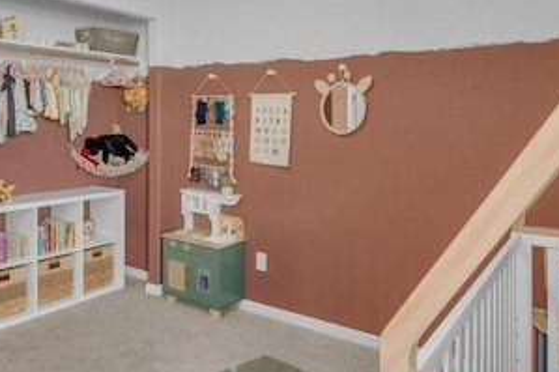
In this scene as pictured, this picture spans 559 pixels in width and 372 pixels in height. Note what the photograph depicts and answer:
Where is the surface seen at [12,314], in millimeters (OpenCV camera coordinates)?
(-1698, 802, 3097)

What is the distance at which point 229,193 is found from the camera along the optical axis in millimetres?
3420

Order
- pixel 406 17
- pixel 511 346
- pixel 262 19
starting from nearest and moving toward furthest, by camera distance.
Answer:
1. pixel 511 346
2. pixel 406 17
3. pixel 262 19

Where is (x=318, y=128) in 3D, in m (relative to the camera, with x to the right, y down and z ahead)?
(0.23, -0.37, 3.05)

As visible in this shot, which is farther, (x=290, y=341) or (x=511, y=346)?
(x=290, y=341)

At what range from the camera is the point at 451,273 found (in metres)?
0.96

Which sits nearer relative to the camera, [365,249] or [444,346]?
[444,346]

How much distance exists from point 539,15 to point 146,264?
10.3 feet

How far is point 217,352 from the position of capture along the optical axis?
283cm

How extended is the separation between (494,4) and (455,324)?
185cm

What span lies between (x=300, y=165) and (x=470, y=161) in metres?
1.00

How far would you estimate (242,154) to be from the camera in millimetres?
3368

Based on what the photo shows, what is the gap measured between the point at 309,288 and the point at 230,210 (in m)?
0.75

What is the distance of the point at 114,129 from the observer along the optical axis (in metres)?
3.93

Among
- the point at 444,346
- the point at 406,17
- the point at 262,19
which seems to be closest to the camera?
the point at 444,346

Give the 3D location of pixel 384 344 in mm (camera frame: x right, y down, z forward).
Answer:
(190, 290, 984)

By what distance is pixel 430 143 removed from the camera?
8.86 ft

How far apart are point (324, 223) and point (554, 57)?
1505 mm

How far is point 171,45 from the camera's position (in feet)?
11.7

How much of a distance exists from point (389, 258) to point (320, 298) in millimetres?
536

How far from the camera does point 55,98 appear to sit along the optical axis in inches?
127

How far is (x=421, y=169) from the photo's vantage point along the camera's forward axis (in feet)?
9.00
